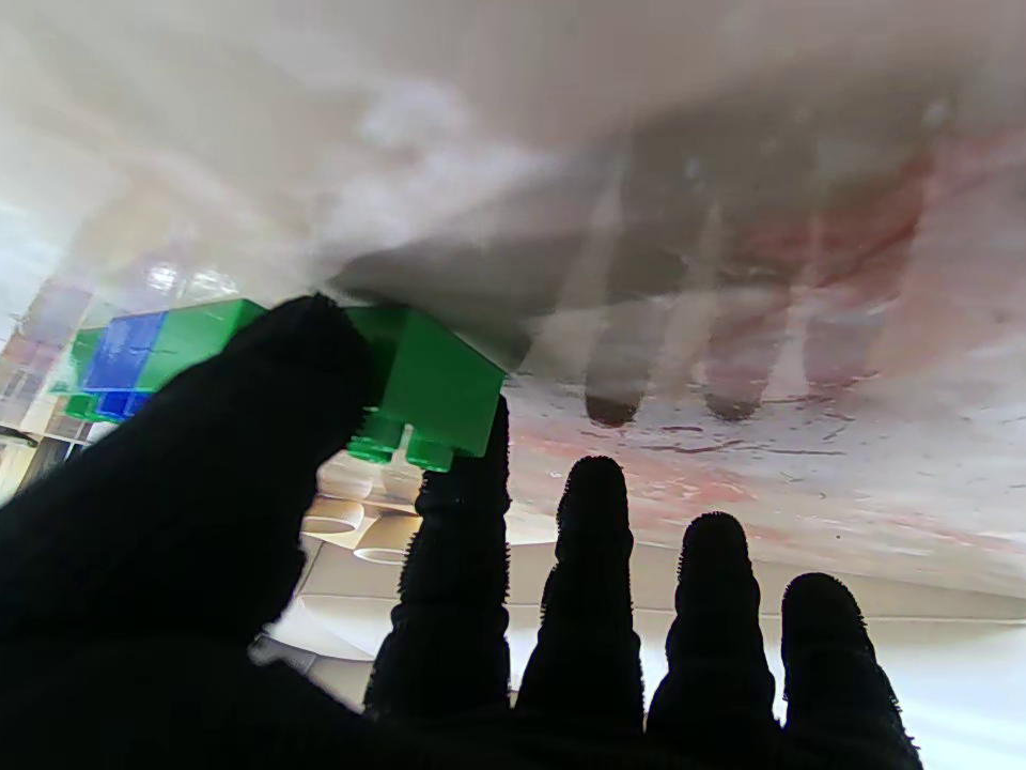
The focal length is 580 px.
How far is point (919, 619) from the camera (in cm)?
40.4
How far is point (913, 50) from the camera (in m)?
0.043
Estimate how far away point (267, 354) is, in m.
0.077
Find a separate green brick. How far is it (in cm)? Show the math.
Location: (442, 383)
Opposite edges: (425, 316), (425, 468)
Size in pixels = 468 - 316 = 152 px
Actual size ~ 2.9 cm
Depth = focal length * actual size / size in pixels = 580 * 2.9 / 152 = 11.1 cm
